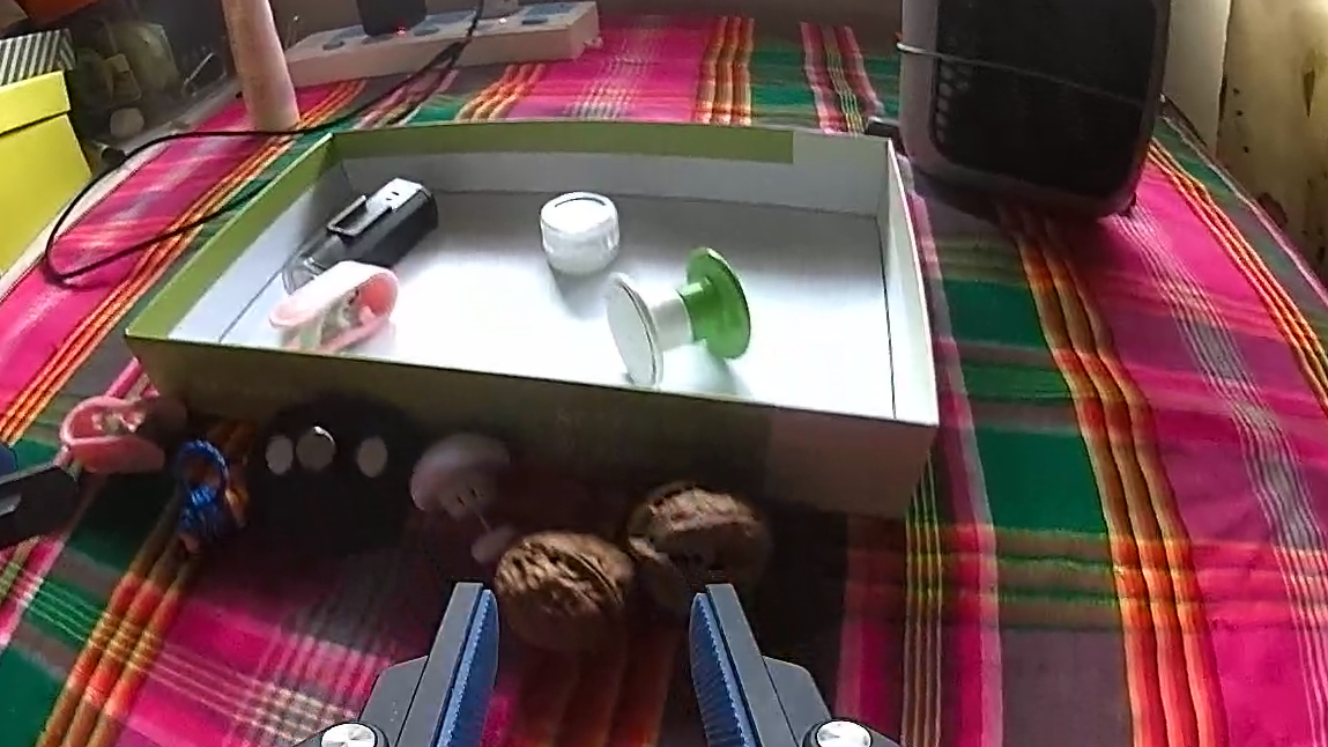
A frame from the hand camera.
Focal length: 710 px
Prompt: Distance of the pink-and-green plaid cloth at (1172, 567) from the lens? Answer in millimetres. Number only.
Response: 141

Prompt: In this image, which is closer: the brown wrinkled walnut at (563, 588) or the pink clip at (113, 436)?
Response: brown wrinkled walnut

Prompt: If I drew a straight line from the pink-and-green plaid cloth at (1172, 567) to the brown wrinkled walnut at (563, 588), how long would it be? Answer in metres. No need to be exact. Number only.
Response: 0.16

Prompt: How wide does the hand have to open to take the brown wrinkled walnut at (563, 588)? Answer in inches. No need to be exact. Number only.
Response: 1

